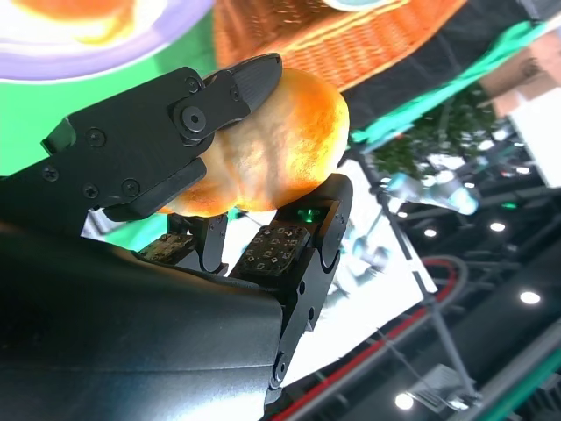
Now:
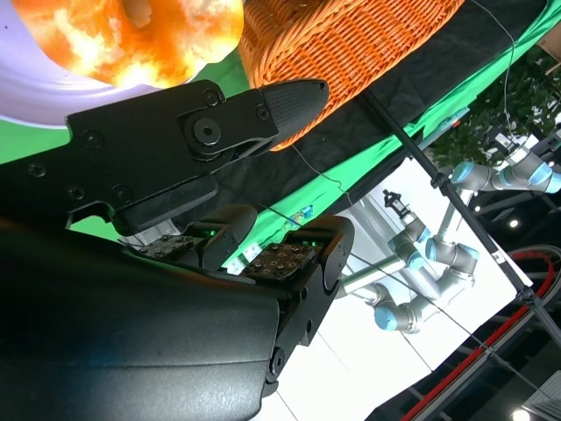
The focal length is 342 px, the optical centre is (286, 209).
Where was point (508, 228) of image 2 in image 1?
[425, 236]
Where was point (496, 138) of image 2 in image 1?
[429, 157]
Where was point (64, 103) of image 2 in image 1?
[19, 60]
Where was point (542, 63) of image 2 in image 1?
[479, 95]
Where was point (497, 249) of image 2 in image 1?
[412, 257]
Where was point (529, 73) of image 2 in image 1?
[468, 100]
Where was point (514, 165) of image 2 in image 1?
[440, 184]
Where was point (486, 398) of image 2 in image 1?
[379, 383]
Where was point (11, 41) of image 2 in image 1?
out of view
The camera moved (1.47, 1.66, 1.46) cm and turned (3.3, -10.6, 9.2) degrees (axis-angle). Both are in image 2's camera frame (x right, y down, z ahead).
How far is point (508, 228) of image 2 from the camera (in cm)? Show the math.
In image 1: (425, 236)
Lens distortion: small
With the camera's turn undone = (425, 236) rotated by (-3.3, 10.6, -9.2) degrees = (511, 229)
Shift in x = 511 − 508 = 3 px, too small to triangulate
Depth ≈ 360.3 cm
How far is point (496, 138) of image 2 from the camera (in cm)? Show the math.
In image 1: (429, 157)
Lens distortion: small
With the camera's turn undone = (429, 157) rotated by (-3.3, 10.6, -9.2) degrees = (498, 143)
Shift in y = 143 − 138 = 5 px, too small to triangulate
Depth ≈ 101.2 cm
